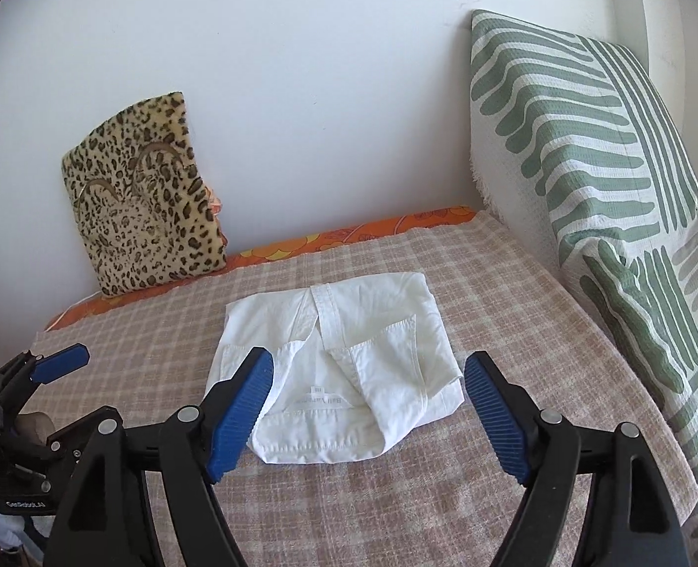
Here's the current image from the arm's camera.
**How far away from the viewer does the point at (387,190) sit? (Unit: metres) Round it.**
0.67 metres

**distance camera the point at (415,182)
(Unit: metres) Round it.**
0.66 metres

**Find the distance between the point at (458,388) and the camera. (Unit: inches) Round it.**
9 inches

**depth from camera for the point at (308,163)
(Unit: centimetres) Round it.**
61 centimetres

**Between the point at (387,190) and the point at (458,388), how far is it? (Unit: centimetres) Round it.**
53 centimetres

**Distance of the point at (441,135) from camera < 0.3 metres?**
No

